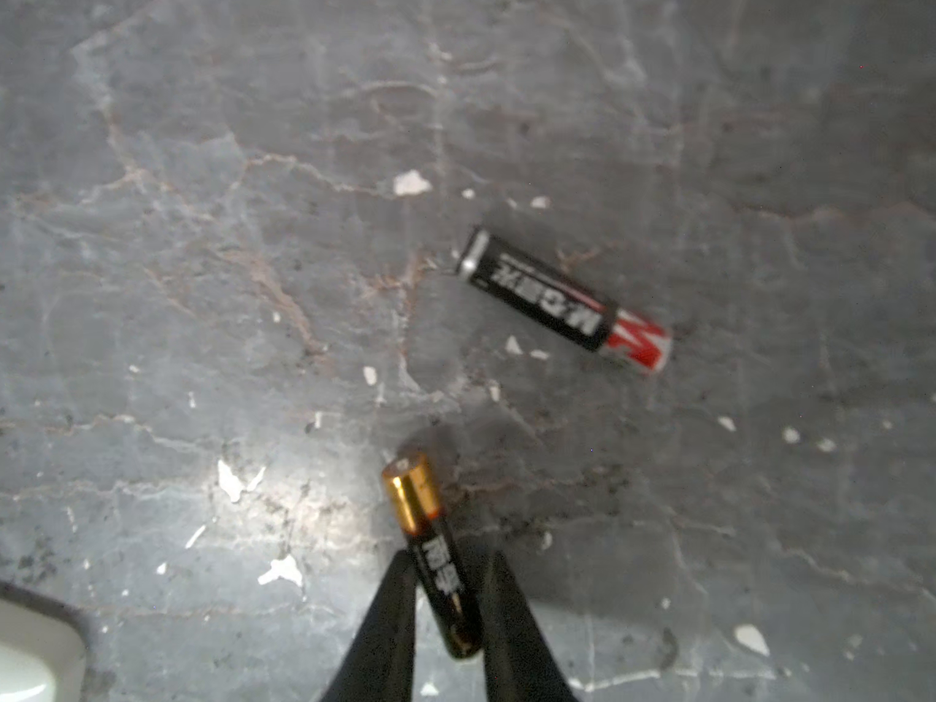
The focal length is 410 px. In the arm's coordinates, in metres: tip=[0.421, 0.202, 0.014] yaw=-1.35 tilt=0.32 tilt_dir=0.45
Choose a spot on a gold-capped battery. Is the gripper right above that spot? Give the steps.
Gold-capped battery: pixel (427, 540)
Where the gripper would land: (446, 570)
Error right in the image ≈ -0.004 m
Error up in the image ≈ 0.009 m
Image right, in the arm's axes = (cos(yaw), sin(yaw)) = (cos(-1.35), sin(-1.35)) = (0.219, -0.976)
Image up, in the arm's axes = (-sin(yaw), cos(yaw)) = (0.976, 0.219)
Move = error right × image right + error up × image up = -0.004 × (0.219, -0.976) + 0.009 × (0.976, 0.219) = (0.008, 0.006) m
Target = tip + move = (0.421, 0.202) + (0.008, 0.006) = (0.429, 0.208) m
Length of the move = √(0.008² + 0.006²) = 0.010 m
Lined up (within 0.02 m)? 0.010 < 0.02, so yes
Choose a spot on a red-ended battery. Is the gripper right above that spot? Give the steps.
Red-ended battery: pixel (565, 300)
Where the gripper would land: (446, 570)
Error right in the image ≈ 0.022 m
Error up in the image ≈ 0.059 m
Image right, in the arm's axes = (cos(yaw), sin(yaw)) = (cos(-1.35), sin(-1.35)) = (0.219, -0.976)
Image up, in the arm's axes = (-sin(yaw), cos(yaw)) = (0.976, 0.219)
Move = error right × image right + error up × image up = 0.022 × (0.219, -0.976) + 0.059 × (0.976, 0.219) = (0.062, -0.009) m
Target = tip + move = (0.421, 0.202) + (0.062, -0.009) = (0.483, 0.193) m
Length of the move = √(0.062² + (-0.009)²) = 0.063 m
Lined up (within 0.02 m)? 0.063 ≥ 0.02, so no
